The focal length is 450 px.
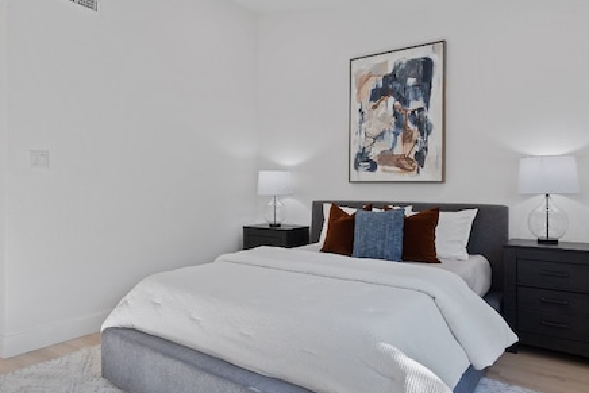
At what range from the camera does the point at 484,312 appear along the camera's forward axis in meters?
2.26

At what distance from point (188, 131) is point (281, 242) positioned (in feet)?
4.28

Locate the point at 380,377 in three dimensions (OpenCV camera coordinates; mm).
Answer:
(289, 611, 1510)

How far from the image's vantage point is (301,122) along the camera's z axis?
4.49 metres

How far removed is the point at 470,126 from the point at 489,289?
128cm

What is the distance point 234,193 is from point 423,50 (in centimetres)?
220

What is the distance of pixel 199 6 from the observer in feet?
13.5

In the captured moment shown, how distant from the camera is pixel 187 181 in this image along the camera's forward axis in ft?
13.3

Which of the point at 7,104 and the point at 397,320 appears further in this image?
the point at 7,104

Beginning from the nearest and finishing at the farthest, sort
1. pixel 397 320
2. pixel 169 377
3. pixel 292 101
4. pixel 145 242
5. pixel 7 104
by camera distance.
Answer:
pixel 397 320, pixel 169 377, pixel 7 104, pixel 145 242, pixel 292 101

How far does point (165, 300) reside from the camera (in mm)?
2219

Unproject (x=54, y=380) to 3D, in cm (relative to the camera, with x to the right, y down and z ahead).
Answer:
(-135, 104, 252)

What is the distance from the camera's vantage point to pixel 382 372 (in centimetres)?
151

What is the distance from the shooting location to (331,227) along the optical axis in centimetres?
339

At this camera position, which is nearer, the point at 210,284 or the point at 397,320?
the point at 397,320

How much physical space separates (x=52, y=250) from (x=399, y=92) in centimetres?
296

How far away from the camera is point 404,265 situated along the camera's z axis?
252 cm

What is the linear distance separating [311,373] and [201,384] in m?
0.53

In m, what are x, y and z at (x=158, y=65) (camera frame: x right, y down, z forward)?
(-1.14, -1.09, 3.79)

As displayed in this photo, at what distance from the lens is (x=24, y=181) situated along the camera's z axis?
296cm

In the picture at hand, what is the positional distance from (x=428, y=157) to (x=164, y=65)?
7.71 feet

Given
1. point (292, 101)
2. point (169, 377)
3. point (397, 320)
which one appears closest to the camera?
point (397, 320)

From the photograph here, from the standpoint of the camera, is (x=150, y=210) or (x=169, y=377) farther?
(x=150, y=210)
